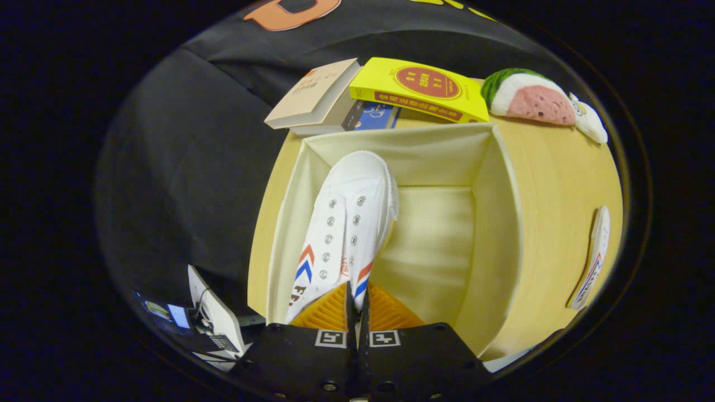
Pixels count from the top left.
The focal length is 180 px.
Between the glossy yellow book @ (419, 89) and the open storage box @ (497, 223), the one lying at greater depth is the glossy yellow book.
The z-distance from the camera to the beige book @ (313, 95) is 29.0 cm.
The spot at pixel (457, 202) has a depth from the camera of 24.6 cm.
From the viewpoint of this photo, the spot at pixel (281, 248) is 14.4 cm away.
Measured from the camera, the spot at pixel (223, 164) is 51.7 cm away.
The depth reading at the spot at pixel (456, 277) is 20.6 cm.
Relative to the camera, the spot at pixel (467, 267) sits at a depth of 20.5 cm.
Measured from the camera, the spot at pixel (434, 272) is 22.1 cm away.
